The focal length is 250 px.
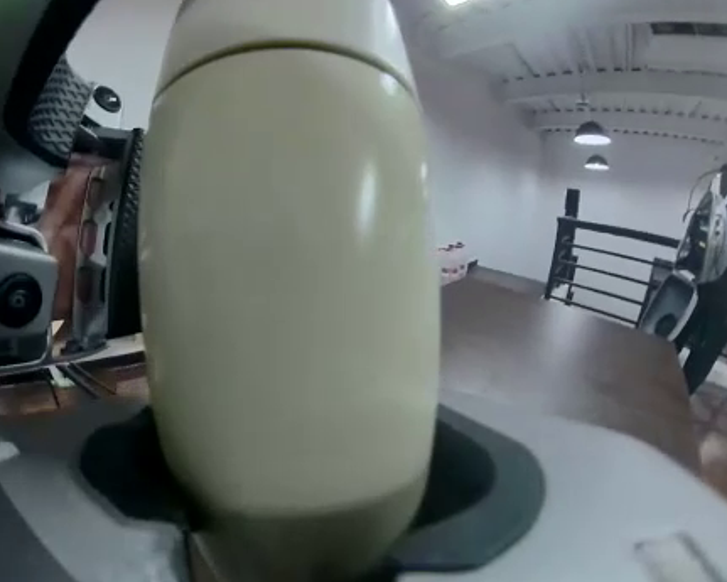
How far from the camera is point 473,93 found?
260.4cm

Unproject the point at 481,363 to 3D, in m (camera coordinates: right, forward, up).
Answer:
(0.249, 0.529, -0.153)

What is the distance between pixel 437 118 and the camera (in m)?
2.319

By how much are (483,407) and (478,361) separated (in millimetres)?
135

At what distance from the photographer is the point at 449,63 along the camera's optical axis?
7.207ft

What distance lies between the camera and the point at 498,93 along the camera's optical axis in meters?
2.979

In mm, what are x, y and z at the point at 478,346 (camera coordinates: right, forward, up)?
(266, 587, -130)

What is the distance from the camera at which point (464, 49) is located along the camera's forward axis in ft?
6.054

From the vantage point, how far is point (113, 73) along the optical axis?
629mm

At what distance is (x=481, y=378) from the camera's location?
1.584 feet

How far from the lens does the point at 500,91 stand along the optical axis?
299.0 cm

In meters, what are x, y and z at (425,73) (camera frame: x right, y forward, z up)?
(0.731, 2.039, 2.114)

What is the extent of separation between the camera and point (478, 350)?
1.882 ft
